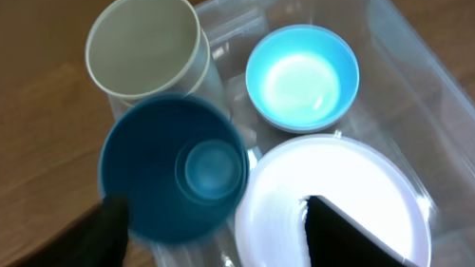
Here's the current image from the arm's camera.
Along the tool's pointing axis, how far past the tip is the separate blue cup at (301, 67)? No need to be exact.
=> Still 29 cm.
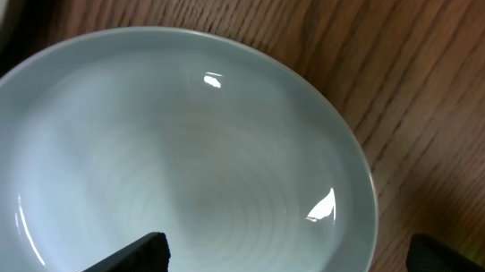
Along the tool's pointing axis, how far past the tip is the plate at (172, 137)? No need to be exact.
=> Still 6 cm.
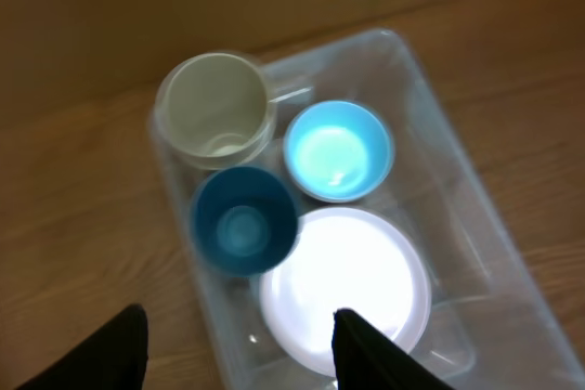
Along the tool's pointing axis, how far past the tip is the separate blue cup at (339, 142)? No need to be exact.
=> Still 36 cm.
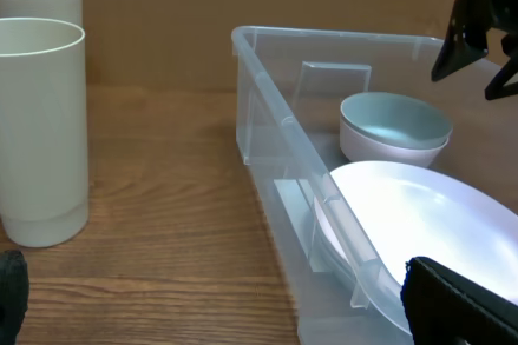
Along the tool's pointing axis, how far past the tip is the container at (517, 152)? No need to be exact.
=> Still 26 cm.
